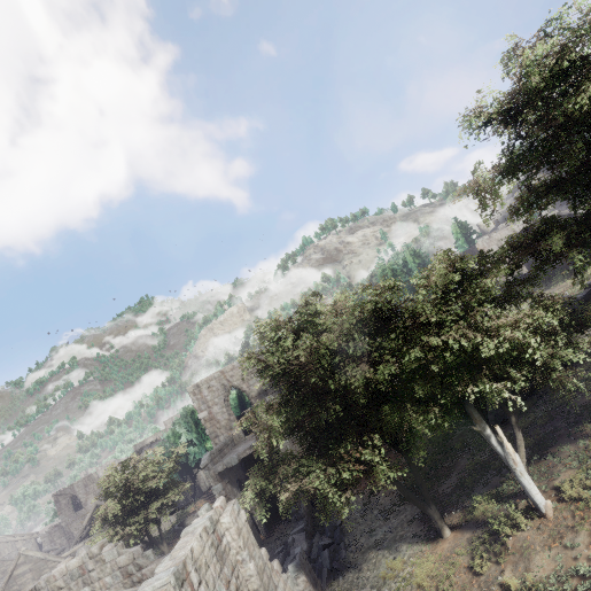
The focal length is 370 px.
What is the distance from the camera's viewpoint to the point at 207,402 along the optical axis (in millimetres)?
26655

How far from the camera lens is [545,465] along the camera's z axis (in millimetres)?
12403

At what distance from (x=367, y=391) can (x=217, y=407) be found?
17.0 metres

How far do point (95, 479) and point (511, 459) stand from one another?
236 feet

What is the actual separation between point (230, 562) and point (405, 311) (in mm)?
9111

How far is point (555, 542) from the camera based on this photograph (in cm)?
980

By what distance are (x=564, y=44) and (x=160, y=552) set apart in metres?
36.6

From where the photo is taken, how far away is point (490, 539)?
11549 mm

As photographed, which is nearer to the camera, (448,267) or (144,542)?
(448,267)

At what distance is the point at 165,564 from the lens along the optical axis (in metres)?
8.60

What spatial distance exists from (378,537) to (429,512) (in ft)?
14.3

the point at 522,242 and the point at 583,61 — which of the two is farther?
the point at 522,242

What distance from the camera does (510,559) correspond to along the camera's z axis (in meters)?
10.3

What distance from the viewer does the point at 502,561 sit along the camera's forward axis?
10388 millimetres

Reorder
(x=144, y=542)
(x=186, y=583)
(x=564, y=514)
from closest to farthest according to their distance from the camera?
1. (x=186, y=583)
2. (x=564, y=514)
3. (x=144, y=542)

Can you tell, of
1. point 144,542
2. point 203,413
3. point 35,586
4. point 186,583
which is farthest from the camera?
point 144,542

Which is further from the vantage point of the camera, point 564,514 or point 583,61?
point 564,514

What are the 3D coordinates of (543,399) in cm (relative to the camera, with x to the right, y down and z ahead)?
(1184, 505, 1742)

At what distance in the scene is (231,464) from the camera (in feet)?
67.5

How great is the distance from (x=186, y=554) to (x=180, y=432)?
90.8ft

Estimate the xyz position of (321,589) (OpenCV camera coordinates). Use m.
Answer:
(1.10, 12.32, 15.17)

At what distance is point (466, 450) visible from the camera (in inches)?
728

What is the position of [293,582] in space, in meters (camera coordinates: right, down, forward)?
(-0.09, 10.85, 13.68)
